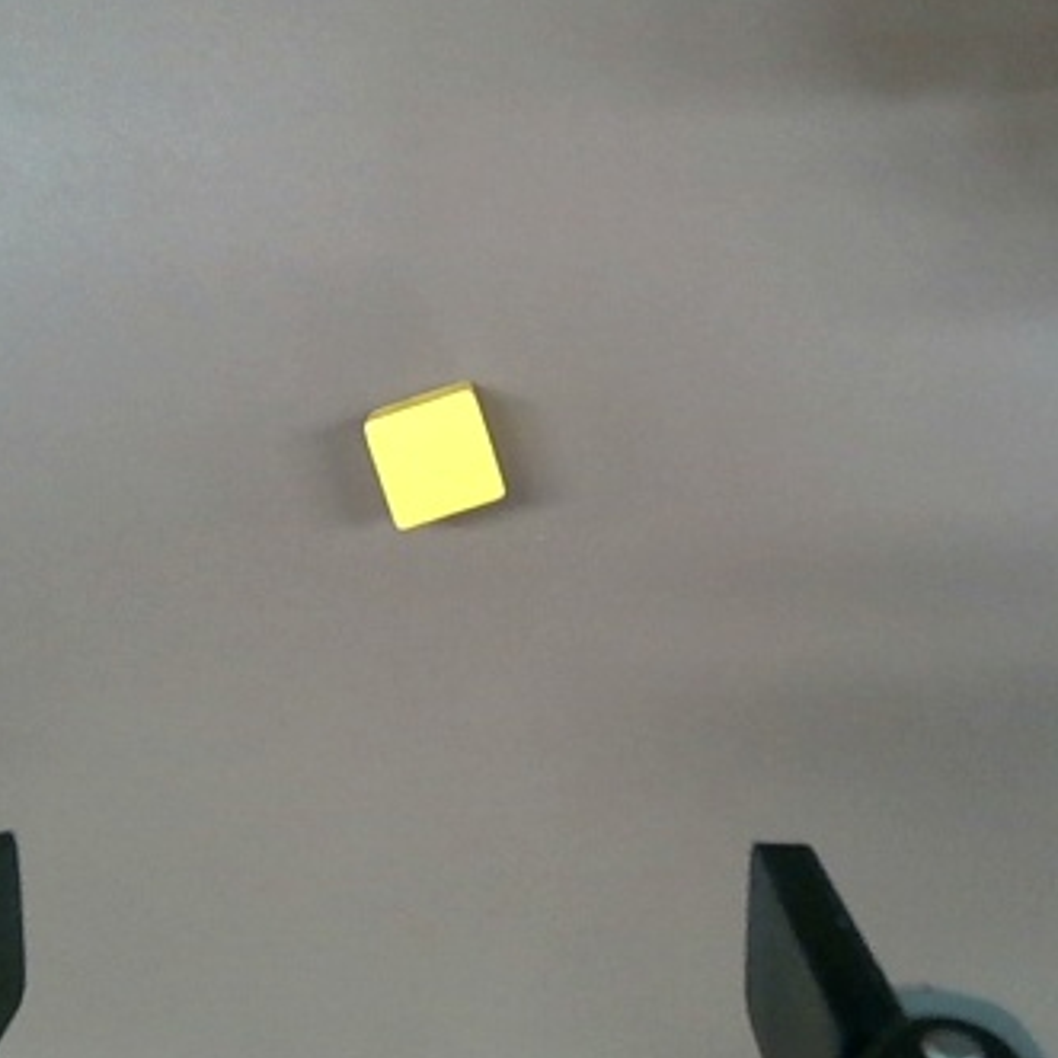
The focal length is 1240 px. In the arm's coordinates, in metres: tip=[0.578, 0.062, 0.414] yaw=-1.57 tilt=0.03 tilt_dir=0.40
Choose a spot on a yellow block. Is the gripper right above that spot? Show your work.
Yellow block: pixel (429, 442)
Spot straight below the gripper: (456, 491)
Gap right in the picture ~ -0.011 m
Gap up in the picture ~ 0.021 m
Picture right, in the arm's axes = (cos(yaw), sin(yaw)) = (cos(-1.57), sin(-1.57)) = (0.001, -1.000)
Picture up, in the arm's axes = (-sin(yaw), cos(yaw)) = (1.000, 0.001)
Move = gap right * picture right + gap up * picture up = -0.011 * (0.001, -1.000) + 0.021 * (1.000, 0.001) = (0.021, 0.011) m
New position = tip + move = (0.578, 0.062) + (0.021, 0.011) = (0.599, 0.073) m
Distance to move = sqrt(0.021**2 + 0.011**2) = 0.024 m
Lined up (within 0.02 m)? 0.024 >= 0.02, so no
